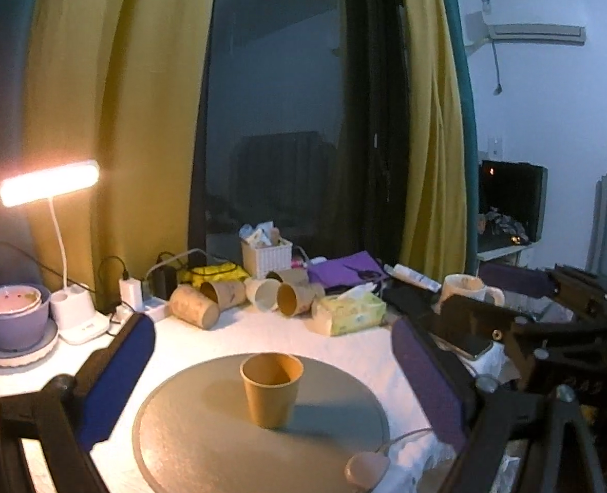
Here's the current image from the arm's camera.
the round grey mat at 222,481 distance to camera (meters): 0.245
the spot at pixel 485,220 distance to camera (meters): 1.573
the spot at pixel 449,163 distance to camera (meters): 1.183
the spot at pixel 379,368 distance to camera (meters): 0.461
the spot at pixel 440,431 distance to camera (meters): 0.078
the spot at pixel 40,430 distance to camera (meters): 0.047
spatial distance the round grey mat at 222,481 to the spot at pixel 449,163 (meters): 1.300
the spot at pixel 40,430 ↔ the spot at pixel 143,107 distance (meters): 0.592
